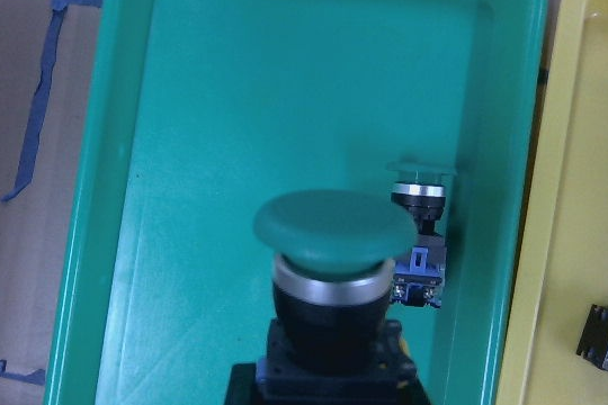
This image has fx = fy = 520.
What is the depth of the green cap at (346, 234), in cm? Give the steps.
Actual span ≈ 3.9 cm
Opposite edges: (256, 234), (416, 234)
Span in pixels = 416 − 256 = 160 px
Distance = focal length × actual span / span in pixels = 520 × 3.9 / 160 = 12.7 cm
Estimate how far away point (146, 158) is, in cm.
32.1
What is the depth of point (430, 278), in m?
0.280
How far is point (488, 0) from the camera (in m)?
0.314
